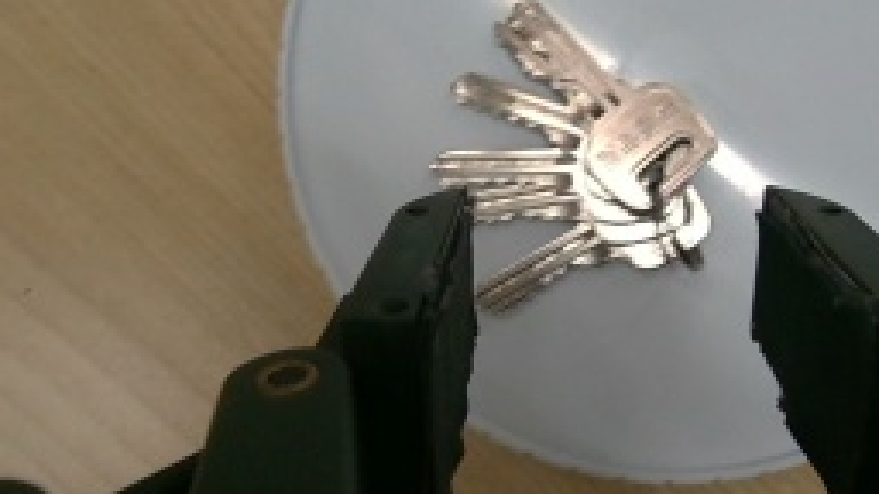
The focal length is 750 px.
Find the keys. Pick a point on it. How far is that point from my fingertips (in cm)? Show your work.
Where the fingertips would meet: pixel (610, 248), depth ≈ 11.2 cm
Keys: pixel (595, 162), depth ≈ 16.3 cm
Forward = object depth - fingertip depth = 16.3 - 11.2 = 5.1 cm
Right of the fingertips ≈ 0.1 cm
Down from the fingertips ≈ -1.6 cm
Total distance = √(forward² + right² + down²) = √(5.1² + 0.1² + (-1.6)²) = 5.3 cm
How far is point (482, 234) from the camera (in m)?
0.164
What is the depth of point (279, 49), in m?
0.176
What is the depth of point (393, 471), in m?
0.075
